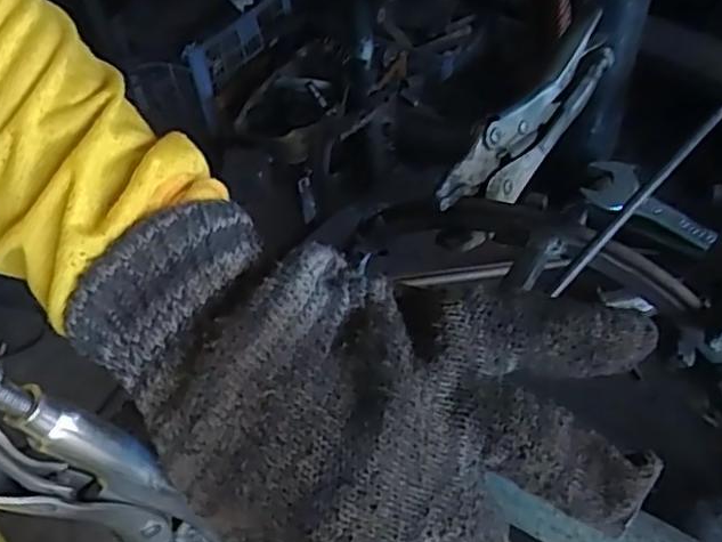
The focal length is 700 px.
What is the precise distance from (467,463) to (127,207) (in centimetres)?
13.6

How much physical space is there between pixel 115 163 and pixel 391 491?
0.462ft

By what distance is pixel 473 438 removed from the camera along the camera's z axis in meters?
0.219

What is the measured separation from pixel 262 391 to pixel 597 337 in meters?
0.111

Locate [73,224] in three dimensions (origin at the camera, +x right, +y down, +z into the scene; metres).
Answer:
(-0.090, -0.015, 0.219)

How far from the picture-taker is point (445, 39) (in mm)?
1786

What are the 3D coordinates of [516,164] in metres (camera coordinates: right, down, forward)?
(0.078, -0.053, 0.349)

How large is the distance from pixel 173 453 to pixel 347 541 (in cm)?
6.0

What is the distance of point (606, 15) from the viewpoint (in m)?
0.385

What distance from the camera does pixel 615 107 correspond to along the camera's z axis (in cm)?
47.2

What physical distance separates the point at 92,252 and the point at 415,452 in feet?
0.387

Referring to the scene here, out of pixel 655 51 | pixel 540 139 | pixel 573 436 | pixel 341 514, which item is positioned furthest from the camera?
pixel 655 51

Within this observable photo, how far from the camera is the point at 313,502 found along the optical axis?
20.3 cm

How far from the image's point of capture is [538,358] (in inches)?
9.22

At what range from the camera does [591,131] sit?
478mm

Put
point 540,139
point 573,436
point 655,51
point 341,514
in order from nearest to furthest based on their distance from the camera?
point 341,514 → point 573,436 → point 540,139 → point 655,51

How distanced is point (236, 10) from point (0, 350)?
44.13 inches

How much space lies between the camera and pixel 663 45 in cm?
48.0

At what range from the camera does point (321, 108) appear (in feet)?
5.184

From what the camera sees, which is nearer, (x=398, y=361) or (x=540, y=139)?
(x=398, y=361)

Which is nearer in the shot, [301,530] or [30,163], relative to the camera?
[301,530]

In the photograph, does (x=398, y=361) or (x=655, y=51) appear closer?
(x=398, y=361)

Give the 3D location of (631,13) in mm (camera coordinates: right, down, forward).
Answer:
(159, -151, 405)
